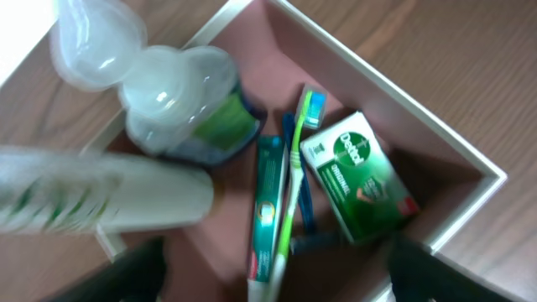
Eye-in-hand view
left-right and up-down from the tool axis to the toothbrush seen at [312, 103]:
4 centimetres right / 1 centimetre up
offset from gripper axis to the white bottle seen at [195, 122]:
4 centimetres left / 2 centimetres up
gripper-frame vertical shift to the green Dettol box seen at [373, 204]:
5 centimetres down
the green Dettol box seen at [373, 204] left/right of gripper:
Right
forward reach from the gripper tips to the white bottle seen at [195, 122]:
8 centimetres
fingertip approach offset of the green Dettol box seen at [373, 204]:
9 centimetres
